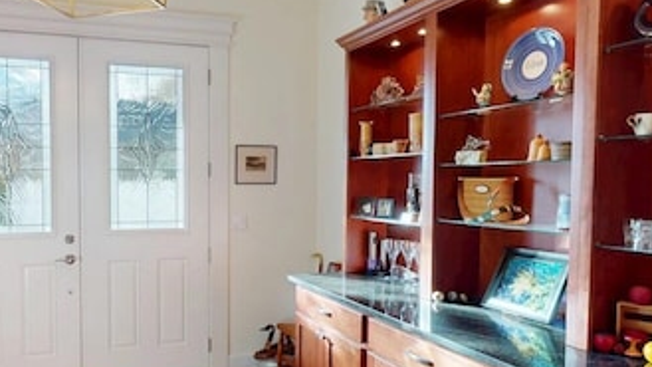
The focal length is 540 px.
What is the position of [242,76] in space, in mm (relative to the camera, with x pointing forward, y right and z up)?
(3878, -621, 771)

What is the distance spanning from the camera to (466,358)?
6.44 feet

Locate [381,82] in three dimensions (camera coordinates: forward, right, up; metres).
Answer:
(3.30, 0.29, 0.58)

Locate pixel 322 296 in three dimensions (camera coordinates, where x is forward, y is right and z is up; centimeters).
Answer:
(284, -4, -59)

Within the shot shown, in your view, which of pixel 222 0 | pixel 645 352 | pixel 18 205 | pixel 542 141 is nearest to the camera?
pixel 645 352

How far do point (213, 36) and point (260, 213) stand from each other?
4.30ft

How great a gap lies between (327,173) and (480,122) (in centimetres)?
148

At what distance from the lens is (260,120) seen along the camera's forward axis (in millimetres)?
3951

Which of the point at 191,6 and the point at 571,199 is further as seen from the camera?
the point at 191,6

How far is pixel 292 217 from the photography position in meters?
4.10

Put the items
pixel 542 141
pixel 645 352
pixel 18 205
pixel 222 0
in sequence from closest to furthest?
1. pixel 645 352
2. pixel 542 141
3. pixel 18 205
4. pixel 222 0

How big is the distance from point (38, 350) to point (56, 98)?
1.67m

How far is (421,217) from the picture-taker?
8.93 feet

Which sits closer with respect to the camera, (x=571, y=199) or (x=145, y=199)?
(x=571, y=199)

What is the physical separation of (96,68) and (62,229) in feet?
3.59

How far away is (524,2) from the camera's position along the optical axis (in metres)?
2.54

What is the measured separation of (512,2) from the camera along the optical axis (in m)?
2.53

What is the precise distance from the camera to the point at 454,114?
2618 millimetres

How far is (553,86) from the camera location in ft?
7.55

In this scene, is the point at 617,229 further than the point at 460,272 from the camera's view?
No

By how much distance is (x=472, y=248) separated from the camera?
8.93 ft

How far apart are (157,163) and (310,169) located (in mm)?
1164

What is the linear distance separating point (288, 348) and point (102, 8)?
8.47ft
